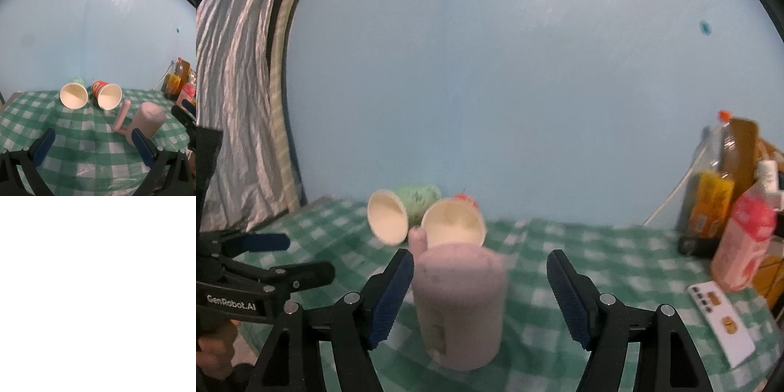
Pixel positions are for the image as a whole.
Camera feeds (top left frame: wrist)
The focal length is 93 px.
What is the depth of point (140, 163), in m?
0.153
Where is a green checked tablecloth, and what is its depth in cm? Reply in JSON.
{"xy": [87, 144], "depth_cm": 19.5}
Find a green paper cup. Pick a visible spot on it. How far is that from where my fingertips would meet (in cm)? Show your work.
Where the fingertips would meet: pixel (92, 125), depth ≈ 13.1 cm
Green paper cup: pixel (74, 96), depth ≈ 31.9 cm
Ahead = object depth − fingertip depth = 31.9 − 13.1 = 18.8 cm
Right of the fingertips ≈ -6.5 cm
Down from the fingertips ≈ -5.3 cm
Straight-line distance = √(ahead² + right² + down²) = √(18.8² + (-6.5)² + (-5.3)²) = 20.6 cm
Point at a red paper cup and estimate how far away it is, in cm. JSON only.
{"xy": [107, 95], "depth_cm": 33.6}
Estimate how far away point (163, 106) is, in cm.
35.5
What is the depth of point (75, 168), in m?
0.145
